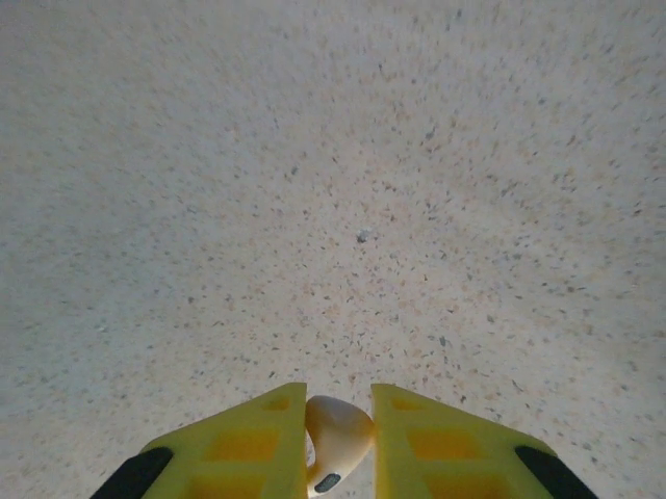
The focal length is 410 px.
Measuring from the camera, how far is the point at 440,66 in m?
0.25

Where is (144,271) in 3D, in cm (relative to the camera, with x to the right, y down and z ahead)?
(-12.9, 1.2, 27.5)

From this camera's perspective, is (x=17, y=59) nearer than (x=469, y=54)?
No

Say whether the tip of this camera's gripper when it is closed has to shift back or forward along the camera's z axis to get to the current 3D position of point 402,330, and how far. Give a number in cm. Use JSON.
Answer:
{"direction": "forward", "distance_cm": 12.5}

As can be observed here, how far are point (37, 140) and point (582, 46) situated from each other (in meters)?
0.40

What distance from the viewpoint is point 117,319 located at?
272 mm

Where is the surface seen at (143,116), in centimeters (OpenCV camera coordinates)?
(-14.6, -10.5, 30.9)

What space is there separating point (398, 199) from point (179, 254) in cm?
14.7

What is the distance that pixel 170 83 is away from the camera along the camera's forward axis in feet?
1.01

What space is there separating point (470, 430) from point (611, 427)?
0.525ft

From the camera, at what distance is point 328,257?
240 mm

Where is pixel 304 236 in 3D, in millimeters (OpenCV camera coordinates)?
(-18, -10, 247)

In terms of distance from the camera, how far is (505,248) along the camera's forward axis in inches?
8.37

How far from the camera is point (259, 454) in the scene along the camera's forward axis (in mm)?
72

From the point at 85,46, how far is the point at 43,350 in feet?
0.84

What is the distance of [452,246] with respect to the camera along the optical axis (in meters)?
0.22

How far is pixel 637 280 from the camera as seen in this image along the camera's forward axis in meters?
0.19

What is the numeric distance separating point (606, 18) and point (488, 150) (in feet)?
0.33

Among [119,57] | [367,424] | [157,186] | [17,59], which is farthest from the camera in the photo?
[17,59]

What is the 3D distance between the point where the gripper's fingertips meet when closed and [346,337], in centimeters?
13.3

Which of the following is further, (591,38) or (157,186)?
(157,186)

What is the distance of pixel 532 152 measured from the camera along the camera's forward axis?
22.0cm

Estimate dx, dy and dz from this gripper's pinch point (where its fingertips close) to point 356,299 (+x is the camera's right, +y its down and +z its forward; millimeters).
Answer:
(11, -9, 136)

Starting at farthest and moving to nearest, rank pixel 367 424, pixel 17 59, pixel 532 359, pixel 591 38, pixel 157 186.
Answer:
pixel 17 59
pixel 157 186
pixel 591 38
pixel 532 359
pixel 367 424

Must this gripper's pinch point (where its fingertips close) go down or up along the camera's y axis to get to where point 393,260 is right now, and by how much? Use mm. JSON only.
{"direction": "up", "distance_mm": 31}

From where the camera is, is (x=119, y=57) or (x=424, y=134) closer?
(x=424, y=134)

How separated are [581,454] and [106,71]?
0.41 meters
